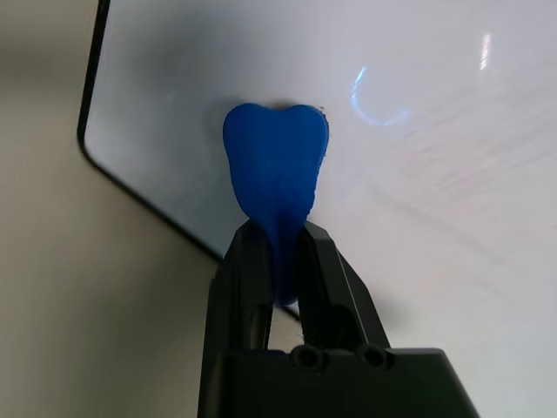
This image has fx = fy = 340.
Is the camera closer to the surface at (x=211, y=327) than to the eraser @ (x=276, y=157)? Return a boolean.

true

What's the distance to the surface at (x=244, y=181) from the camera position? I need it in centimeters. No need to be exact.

11 cm

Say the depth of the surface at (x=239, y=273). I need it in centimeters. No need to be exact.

10 cm

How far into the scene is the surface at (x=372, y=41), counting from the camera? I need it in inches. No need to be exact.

4 in

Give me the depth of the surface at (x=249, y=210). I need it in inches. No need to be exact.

4 in

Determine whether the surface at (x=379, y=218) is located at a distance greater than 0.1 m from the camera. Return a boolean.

true

